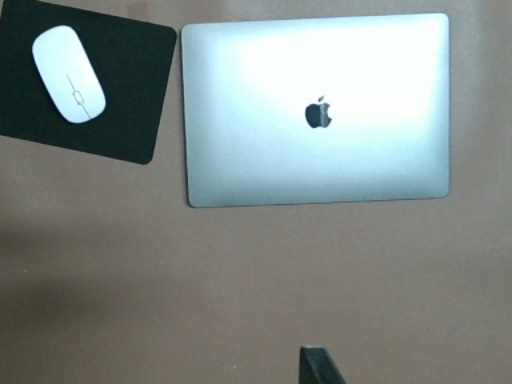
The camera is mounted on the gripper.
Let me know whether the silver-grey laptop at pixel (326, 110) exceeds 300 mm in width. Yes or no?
No

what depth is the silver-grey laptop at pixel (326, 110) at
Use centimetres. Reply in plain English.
The silver-grey laptop at pixel (326, 110) lies at roughly 59.0 cm from the camera.

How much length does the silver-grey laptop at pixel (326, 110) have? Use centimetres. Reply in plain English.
The true length of the silver-grey laptop at pixel (326, 110), not its pixel size, is 30.1 cm.

